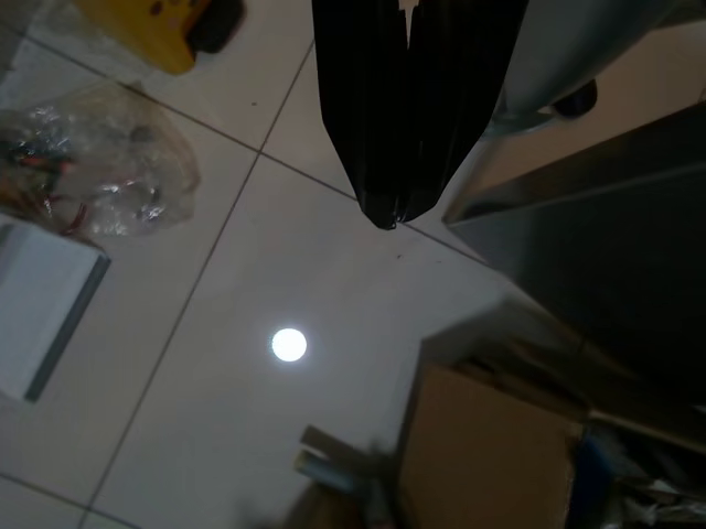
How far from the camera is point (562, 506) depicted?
30.3 cm

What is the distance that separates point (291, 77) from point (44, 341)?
17.89 inches

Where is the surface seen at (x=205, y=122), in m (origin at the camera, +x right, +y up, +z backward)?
(-0.194, 0.195, -0.568)

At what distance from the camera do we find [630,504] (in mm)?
292

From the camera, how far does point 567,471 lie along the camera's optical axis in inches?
12.03

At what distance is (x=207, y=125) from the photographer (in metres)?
0.568

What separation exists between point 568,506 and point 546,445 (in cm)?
4.1

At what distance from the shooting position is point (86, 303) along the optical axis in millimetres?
531

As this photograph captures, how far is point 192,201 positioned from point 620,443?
52.5 cm

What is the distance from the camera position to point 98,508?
56.3cm

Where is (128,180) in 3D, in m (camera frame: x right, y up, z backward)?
(-0.265, 0.108, -0.510)

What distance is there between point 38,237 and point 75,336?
0.126 meters

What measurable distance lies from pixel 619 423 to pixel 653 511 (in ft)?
0.190

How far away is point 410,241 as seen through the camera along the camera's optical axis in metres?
0.607

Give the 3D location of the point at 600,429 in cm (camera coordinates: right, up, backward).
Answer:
(19.6, -12.5, -34.6)

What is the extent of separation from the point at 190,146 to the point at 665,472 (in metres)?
0.598

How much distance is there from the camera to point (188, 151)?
56.0 centimetres

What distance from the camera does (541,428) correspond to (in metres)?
0.333
